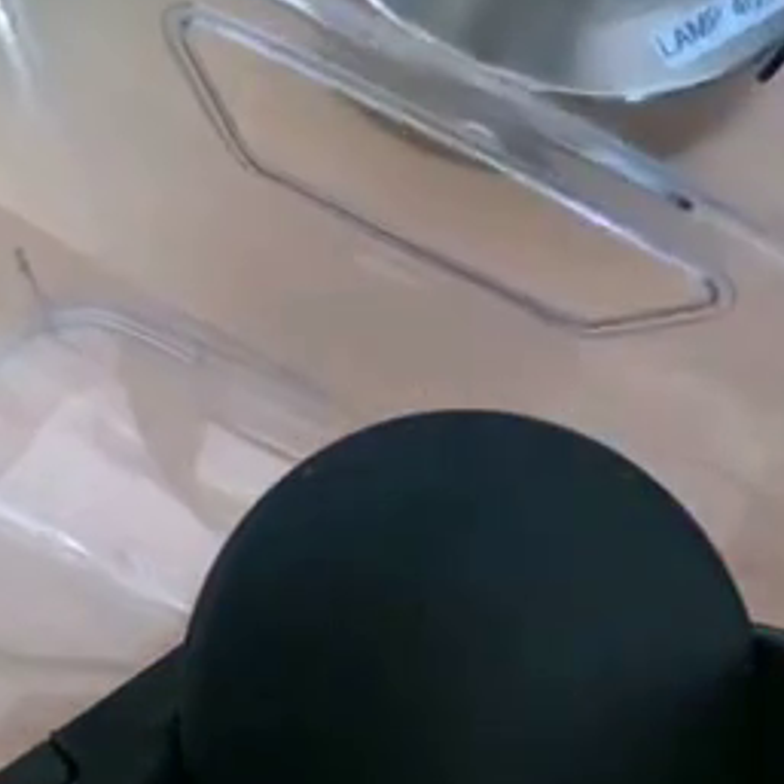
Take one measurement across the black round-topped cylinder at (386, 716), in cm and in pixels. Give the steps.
Real size ≈ 4.4 cm
Endpoints: (184, 716), (742, 716)
Size in the image = 742 - 184 = 558 px
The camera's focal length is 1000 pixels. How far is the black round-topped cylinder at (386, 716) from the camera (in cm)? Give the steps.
Depth = focal length * real size / size in the image = 1000 * 4.4 / 558 = 7.9 cm
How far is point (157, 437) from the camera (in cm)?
20.5
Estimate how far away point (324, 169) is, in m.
0.220
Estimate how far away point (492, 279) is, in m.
0.220
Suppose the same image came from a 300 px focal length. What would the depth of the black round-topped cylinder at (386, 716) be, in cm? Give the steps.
Depth = focal length * real size / size in the image = 300 * 4.4 / 558 = 2.4 cm
